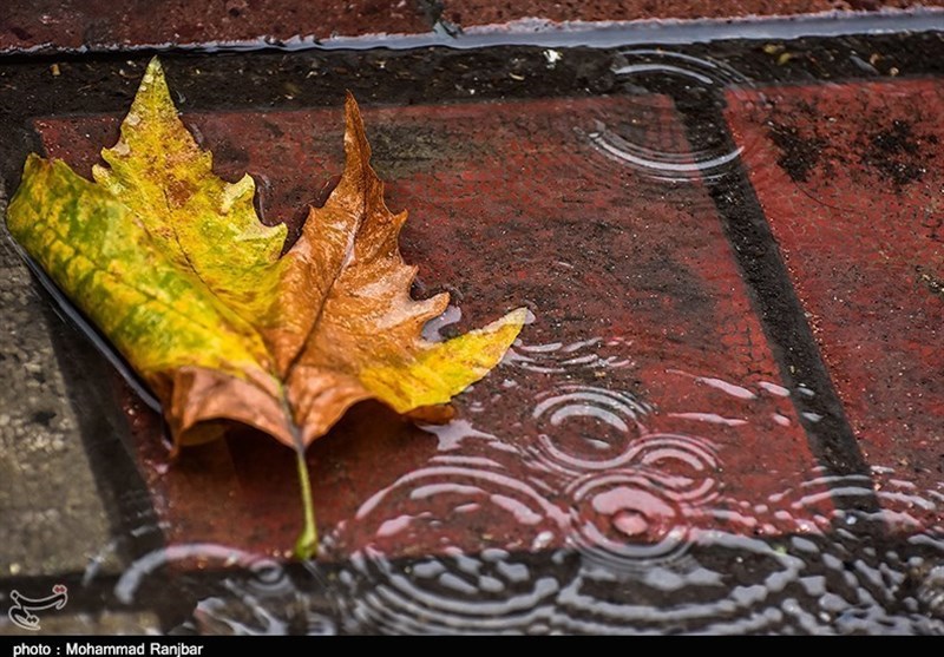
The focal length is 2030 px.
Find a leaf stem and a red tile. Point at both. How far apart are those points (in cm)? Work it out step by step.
Leaf stem: at (309, 513), depth ≈ 49.3 cm
Red tile: at (575, 380), depth ≈ 55.5 cm
Difference across the image ≈ 7.4 cm
Depth difference = 55.5 - 49.3 = 6.2 cm
Distance = √(difference across the image² + depth difference²) = √(7.4² + 6.2²) = 9.7 cm
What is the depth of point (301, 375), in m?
0.510
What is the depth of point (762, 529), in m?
0.527
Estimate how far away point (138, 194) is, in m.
0.566
